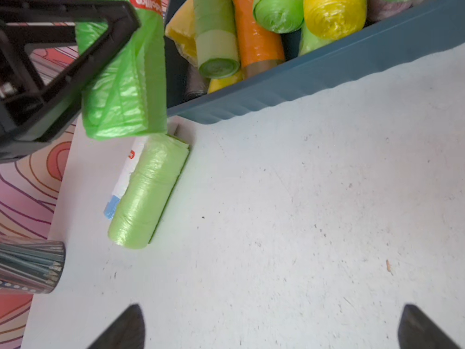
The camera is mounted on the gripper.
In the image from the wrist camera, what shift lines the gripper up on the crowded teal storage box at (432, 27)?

Translate 0.099 metres right and 0.062 metres up.

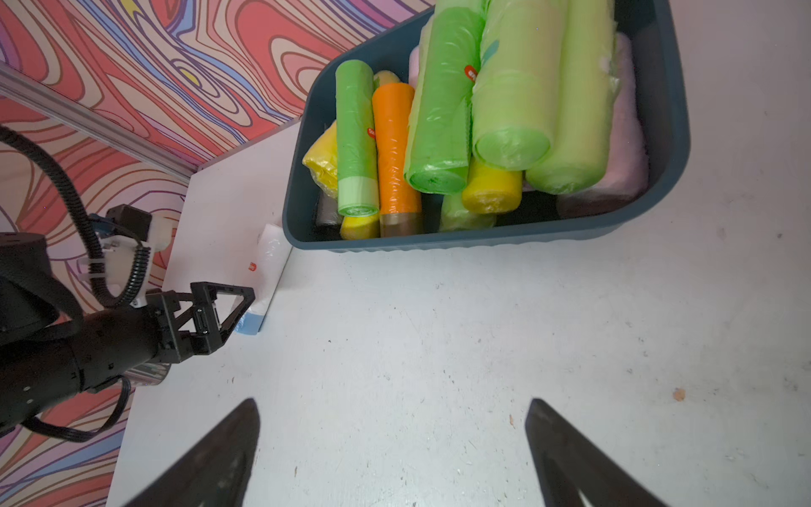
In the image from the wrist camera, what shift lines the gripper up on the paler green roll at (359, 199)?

Translate 0.034 metres left and 0.006 metres up.

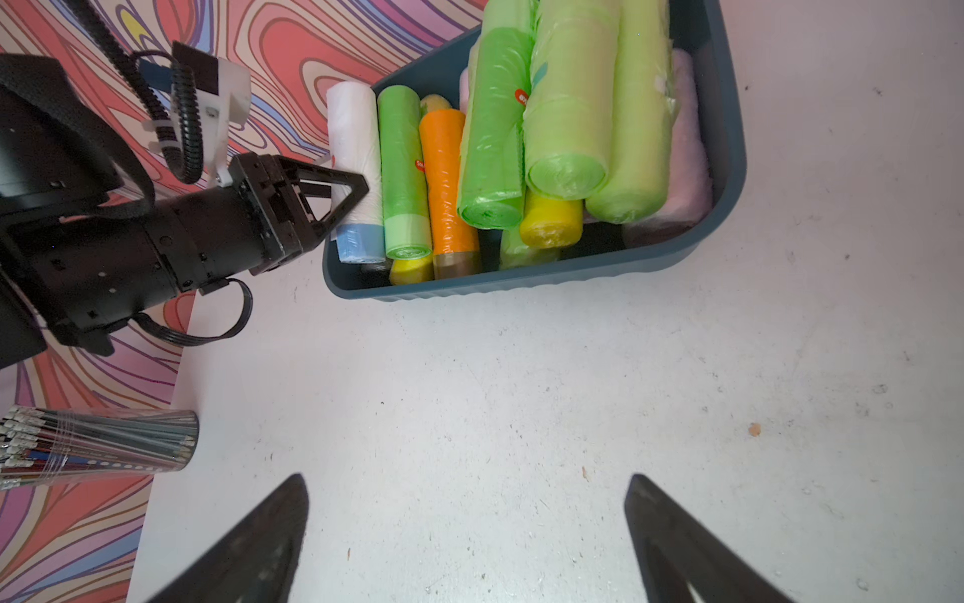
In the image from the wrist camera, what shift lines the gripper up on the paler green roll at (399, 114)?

Translate 0.065 metres left and 0.092 metres up.

